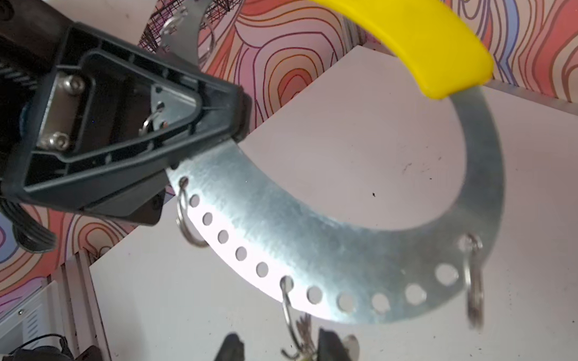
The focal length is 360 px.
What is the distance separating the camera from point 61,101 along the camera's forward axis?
0.419 ft

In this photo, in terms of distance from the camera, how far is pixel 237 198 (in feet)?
0.35

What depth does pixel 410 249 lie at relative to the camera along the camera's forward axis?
3.36 inches

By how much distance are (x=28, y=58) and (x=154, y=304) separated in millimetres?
493

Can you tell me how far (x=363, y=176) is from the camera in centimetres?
57.7

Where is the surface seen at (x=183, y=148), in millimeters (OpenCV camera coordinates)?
(-35, -10, 116)

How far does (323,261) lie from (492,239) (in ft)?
0.12

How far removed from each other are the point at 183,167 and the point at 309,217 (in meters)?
0.05

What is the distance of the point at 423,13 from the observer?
0.305 feet

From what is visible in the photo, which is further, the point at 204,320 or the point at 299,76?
the point at 299,76

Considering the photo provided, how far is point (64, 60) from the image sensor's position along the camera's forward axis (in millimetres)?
130

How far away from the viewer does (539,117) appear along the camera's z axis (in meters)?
0.54

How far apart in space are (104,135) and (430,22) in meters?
0.12

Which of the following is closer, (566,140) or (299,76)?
(566,140)

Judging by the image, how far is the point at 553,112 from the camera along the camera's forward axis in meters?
0.54

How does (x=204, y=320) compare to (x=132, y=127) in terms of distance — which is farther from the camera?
(x=204, y=320)

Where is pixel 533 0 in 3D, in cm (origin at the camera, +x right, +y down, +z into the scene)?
(35.1, -24.4, 50.8)
